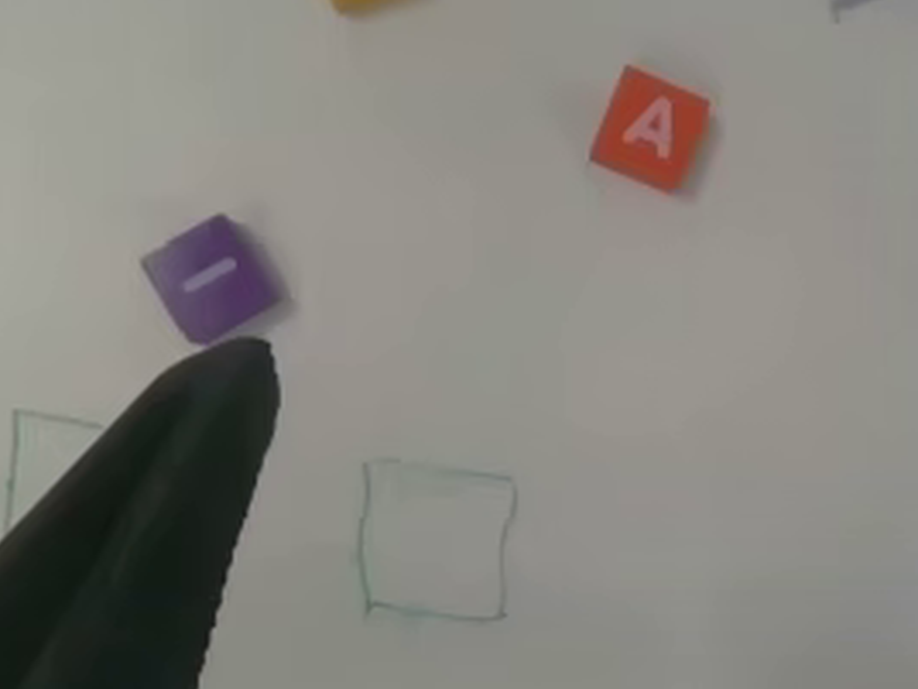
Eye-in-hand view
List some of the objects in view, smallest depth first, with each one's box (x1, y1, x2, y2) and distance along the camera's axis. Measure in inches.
- purple letter block: [144, 216, 281, 346]; 13.4 in
- red letter block: [593, 65, 709, 192]; 13.9 in

